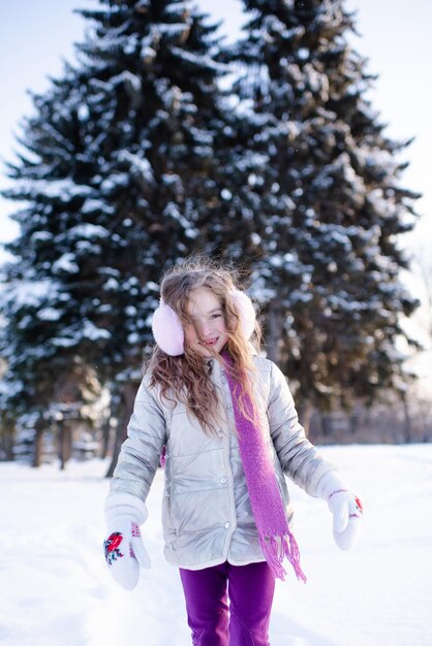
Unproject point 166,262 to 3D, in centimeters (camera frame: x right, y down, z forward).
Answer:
(-111, -136, 1117)

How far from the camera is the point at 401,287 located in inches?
550

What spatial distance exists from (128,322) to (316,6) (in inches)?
396

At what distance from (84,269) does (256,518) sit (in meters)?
10.2

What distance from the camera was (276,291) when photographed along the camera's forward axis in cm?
1198

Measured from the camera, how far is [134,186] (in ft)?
37.2

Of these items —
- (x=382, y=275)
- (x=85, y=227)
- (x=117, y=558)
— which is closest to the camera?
(x=117, y=558)

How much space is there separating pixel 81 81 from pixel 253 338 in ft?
40.3

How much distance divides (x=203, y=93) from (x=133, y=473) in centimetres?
1290

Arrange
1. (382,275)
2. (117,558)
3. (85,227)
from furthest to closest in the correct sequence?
(382,275), (85,227), (117,558)

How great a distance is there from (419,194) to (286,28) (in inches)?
276

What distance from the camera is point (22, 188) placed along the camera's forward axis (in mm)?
12531

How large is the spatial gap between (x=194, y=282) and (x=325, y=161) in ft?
39.6

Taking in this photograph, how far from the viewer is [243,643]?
1808mm

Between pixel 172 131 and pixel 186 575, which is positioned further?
pixel 172 131

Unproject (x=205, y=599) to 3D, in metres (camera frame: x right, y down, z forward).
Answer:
(-0.04, 1.03, 1.85)

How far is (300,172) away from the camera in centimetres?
1282

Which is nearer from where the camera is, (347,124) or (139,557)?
(139,557)

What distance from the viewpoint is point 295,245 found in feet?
41.1

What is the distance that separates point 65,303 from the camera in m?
11.3

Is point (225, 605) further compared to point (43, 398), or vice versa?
point (43, 398)

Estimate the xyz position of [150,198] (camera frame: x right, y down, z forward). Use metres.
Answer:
(-1.55, -2.94, 11.69)

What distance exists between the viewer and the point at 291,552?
5.93 ft
